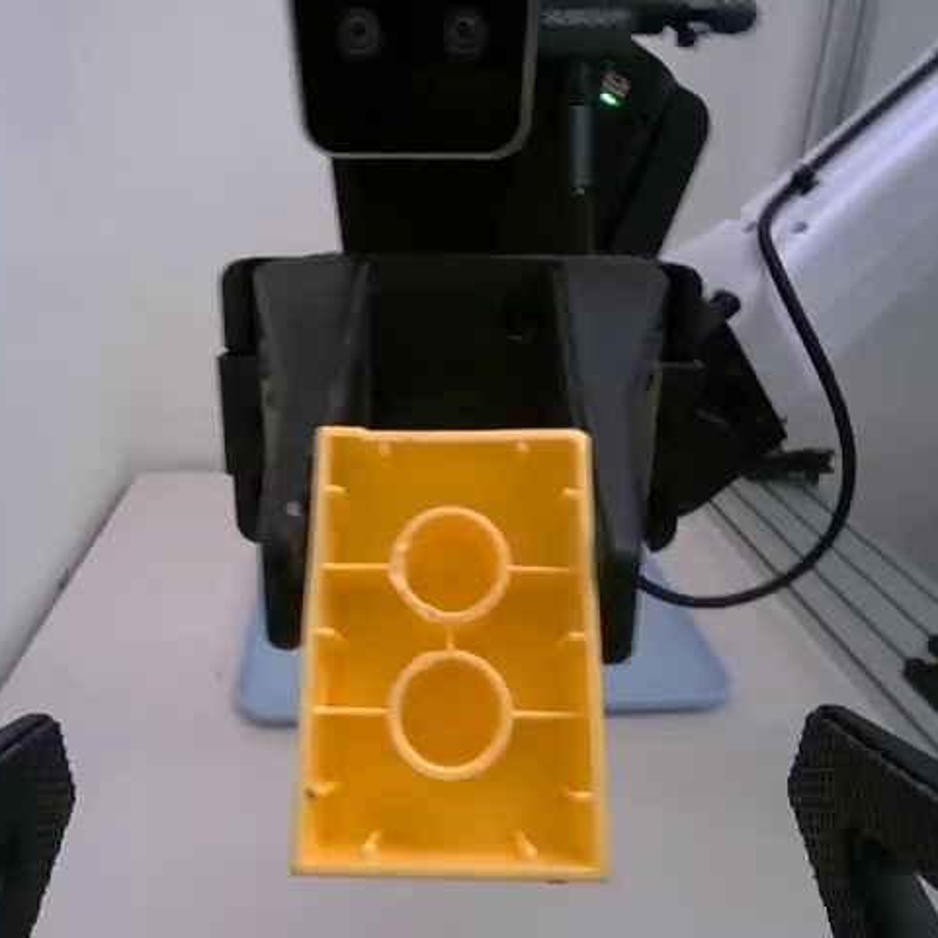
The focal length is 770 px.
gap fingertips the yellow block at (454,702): 16 mm
